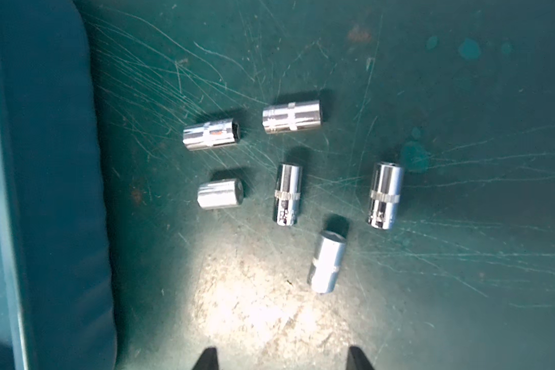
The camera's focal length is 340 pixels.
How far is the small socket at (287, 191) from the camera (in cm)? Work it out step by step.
Physical size ≈ 2.7 cm
Endpoints: (286, 226), (289, 164)
Size in pixels = √((289 - 286)² + (226 - 164)²) = 62 px
Distance from the camera = focal length × physical size / size in pixels = 340 × 2.7 / 62 = 14.8 cm
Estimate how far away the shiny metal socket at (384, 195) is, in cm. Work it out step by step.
Physical size ≈ 2.7 cm
Endpoints: (380, 228), (389, 163)
Size in pixels = √((389 - 380)² + (228 - 163)²) = 66 px
Distance from the camera = focal length × physical size / size in pixels = 340 × 2.7 / 66 = 13.9 cm
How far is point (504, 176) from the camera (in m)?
0.14
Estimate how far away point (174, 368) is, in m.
0.19
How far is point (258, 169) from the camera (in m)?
0.17
